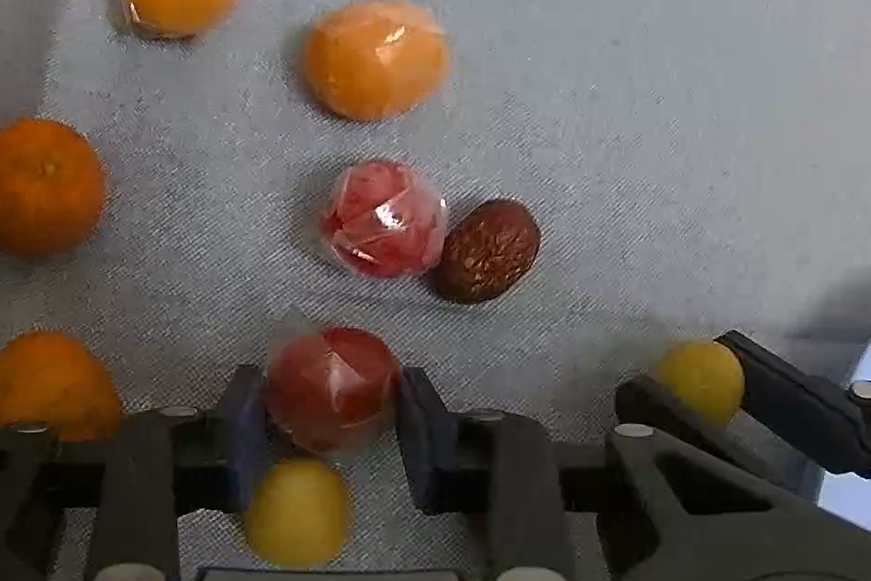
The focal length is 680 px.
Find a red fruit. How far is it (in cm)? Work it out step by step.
Position in the image: (332, 385)
Edges: (324, 452), (337, 328)
Span in the image = √((337 - 324)² + (452 - 328)²) = 125 px
Actual span ≈ 2.7 cm
Depth = focal length · actual span / span in the image = 680 · 2.7 / 125 = 14.7 cm
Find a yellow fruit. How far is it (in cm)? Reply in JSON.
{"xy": [296, 521], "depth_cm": 13.8}
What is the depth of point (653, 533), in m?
0.067
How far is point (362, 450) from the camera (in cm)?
17.1
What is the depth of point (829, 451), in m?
0.126
